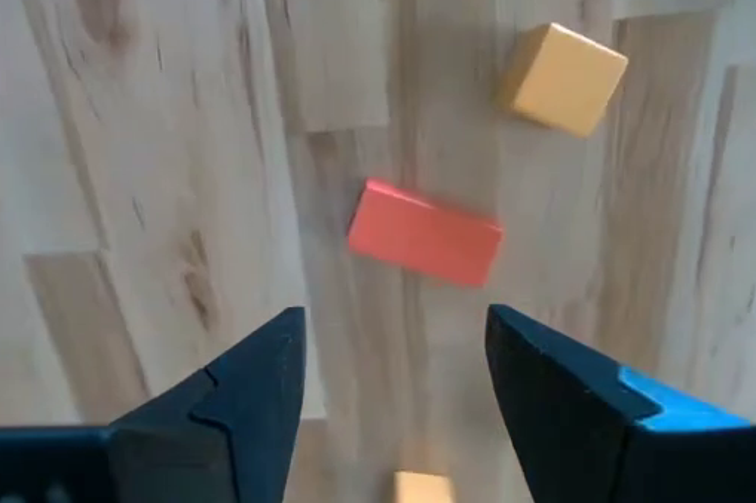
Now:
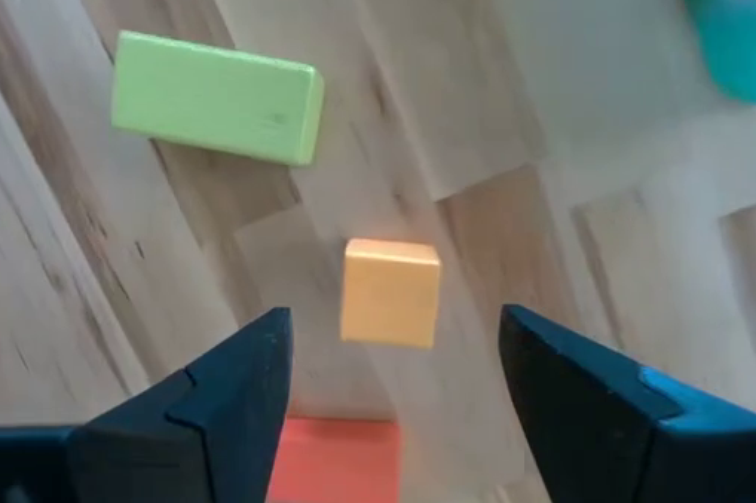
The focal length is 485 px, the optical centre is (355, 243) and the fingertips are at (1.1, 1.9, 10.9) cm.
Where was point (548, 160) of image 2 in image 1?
[729, 11]
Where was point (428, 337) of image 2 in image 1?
[589, 123]
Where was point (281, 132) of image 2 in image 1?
out of view
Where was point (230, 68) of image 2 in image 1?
out of view
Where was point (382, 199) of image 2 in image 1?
[568, 0]
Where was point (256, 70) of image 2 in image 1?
out of view
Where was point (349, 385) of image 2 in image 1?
[467, 173]
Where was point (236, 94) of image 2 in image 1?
out of view
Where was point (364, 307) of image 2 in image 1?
[546, 79]
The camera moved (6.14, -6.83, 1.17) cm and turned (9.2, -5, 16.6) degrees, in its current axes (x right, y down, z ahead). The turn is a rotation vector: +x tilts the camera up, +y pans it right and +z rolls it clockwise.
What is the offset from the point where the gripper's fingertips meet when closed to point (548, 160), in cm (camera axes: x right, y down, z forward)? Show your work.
In image 1: (729, 11)
Lens distortion: small
With the camera's turn undone = (729, 11) rotated by (-9.2, 5, -16.6) degrees = (695, -11)
Shift in y = -11 - 160 = -171 px
Pixels from centre = -11 - 243 = -254 px
Depth = (focal length · move down - pixels from centre · move ahead) / shift = (485 · (-6.83) - (-254) · 1.17) / (-171) = (-3312.55 - (-297.18)) / (-171) = -3015.37 / (-171) = 17.6 cm
Right of the camera = (x - centre x) · depth / focal length = (548 - 355) · 17.6 / 485 = 7.0 cm
Down from the camera = (y - centre y) · depth / focal length = (160 - 243) · 17.6 / 485 = -3.0 cm
Offset = (right, down, depth) - fingertips = (7.0, -3.0, 17.6) - (1.1, 1.9, 10.9) = (5.9, -4.9, 6.7) cm
Between the fingers? no
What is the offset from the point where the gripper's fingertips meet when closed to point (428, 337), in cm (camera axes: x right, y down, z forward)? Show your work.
In image 1: (589, 123)
Lens distortion: small
With the camera's turn undone = (589, 123) rotated by (-9.2, 5, -16.6) degrees = (599, 131)
Shift in y = 131 - 337 = -206 px
Pixels from centre = 131 - 243 = -112 px
Depth = (focal length · move down - pixels from centre · move ahead) / shift = (485 · (-6.83) - (-112) · 1.17) / (-206) = (-3312.55 - (-131.04)) / (-206) = -3181.51 / (-206) = 15.4 cm
Right of the camera = (x - centre x) · depth / focal length = (428 - 355) · 15.4 / 485 = 2.3 cm
Down from the camera = (y - centre y) · depth / focal length = (337 - 243) · 15.4 / 485 = 3.0 cm
Offset = (right, down, depth) - fingertips = (2.3, 3.0, 15.4) - (1.1, 1.9, 10.9) = (1.2, 1.1, 4.5) cm
Between the fingers? no
